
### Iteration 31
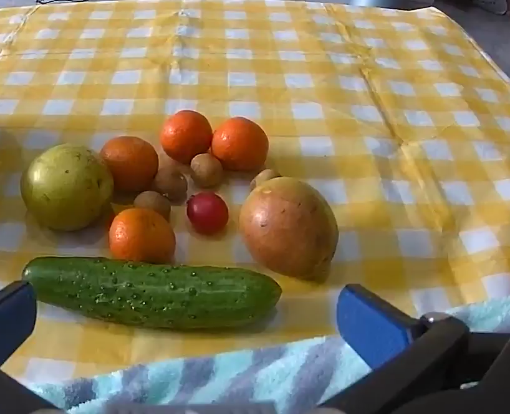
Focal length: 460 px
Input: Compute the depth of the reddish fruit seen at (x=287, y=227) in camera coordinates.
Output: It's 28.6 cm away.

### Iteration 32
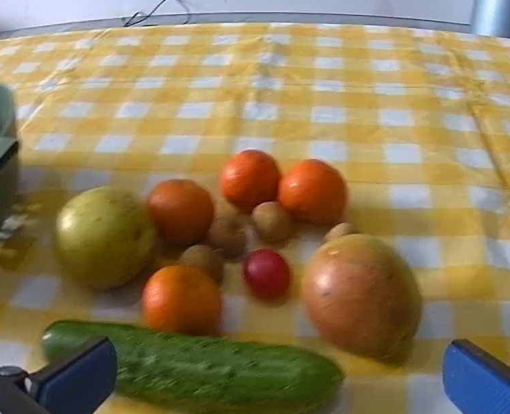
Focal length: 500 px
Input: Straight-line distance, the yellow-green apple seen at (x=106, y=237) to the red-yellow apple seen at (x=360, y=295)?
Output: They're about 14.2 cm apart.
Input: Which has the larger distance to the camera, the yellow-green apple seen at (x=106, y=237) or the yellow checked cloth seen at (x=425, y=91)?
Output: I think the yellow checked cloth.

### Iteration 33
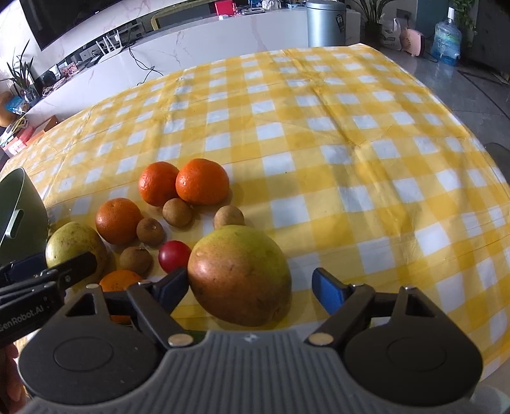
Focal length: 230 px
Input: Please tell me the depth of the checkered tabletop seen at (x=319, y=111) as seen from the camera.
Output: Somewhere near 27.5 cm.
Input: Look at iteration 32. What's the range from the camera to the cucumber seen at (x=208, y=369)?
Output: Depth: 23.0 cm.
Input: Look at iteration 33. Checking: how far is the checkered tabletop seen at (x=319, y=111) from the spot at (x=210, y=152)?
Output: That's roughly 14.5 cm.
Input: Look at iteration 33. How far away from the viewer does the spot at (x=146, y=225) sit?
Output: It's 19.4 cm away.
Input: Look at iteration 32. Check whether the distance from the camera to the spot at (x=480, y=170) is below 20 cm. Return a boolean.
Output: false
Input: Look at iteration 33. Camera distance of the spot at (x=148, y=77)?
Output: About 136.4 cm.
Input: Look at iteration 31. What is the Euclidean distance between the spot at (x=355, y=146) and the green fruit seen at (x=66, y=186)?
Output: ~25.5 cm
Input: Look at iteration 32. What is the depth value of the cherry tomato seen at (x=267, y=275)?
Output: Its depth is about 29.4 cm.
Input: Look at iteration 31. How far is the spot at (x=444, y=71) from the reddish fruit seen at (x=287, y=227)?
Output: Around 38.7 cm.
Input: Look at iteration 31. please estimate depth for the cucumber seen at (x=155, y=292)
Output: Maybe 26.1 cm.
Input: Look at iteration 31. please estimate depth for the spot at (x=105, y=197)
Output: It's 31.1 cm away.
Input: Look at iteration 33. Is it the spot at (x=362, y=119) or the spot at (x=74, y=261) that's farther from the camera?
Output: The spot at (x=362, y=119).
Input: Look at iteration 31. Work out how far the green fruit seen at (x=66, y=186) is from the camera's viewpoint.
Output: Estimated at 28.8 cm.
